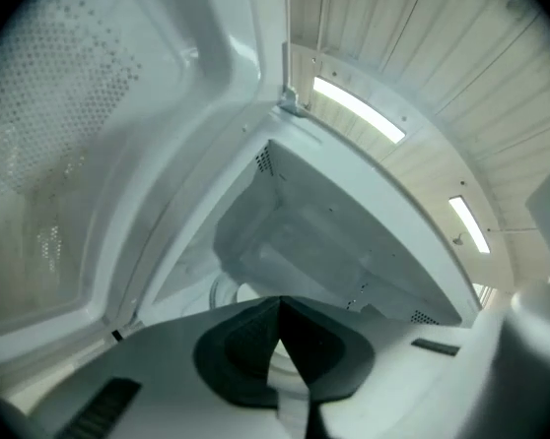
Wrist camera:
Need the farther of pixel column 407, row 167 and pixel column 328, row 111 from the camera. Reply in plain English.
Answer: Pixel column 328, row 111 is further.
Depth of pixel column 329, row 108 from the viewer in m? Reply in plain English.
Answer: The depth is 2.1 meters.
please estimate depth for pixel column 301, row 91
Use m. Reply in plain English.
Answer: The depth is 2.1 meters.
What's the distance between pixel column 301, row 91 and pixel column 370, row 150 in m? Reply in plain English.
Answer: About 1.6 meters apart.
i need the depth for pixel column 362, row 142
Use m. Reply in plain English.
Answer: Around 2.2 meters.
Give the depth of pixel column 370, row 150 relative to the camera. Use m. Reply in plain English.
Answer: That's 2.2 meters.
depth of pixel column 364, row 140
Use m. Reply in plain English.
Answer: Around 2.2 meters.
